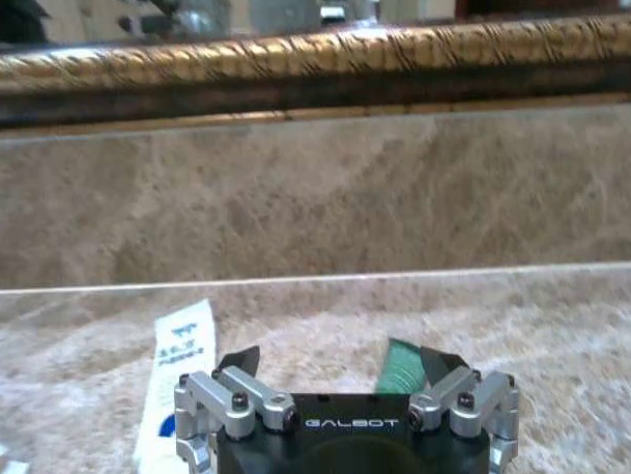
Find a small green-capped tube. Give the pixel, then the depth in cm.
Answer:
[400, 366], 24.4 cm

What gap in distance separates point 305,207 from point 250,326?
0.098 metres

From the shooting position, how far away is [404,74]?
28.4cm

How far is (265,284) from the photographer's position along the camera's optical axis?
0.350 metres

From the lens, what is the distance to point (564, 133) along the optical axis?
0.974ft

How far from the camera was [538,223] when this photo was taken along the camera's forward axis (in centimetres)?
32.3

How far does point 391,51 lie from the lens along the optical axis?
27.6 cm

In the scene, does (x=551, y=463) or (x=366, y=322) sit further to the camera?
(x=366, y=322)

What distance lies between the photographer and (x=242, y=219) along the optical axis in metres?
0.335

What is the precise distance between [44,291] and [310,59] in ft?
1.103

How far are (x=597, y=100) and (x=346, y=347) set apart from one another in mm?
270

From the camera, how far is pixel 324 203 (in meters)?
0.327

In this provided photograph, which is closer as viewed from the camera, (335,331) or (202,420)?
(202,420)

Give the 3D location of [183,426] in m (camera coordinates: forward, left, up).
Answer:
(0.147, 0.058, -0.062)

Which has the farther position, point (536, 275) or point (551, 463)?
point (536, 275)

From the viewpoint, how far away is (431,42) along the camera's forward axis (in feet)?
0.892

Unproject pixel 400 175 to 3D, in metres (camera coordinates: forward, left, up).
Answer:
(0.315, -0.080, 0.042)

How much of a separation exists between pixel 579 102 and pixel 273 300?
307 millimetres
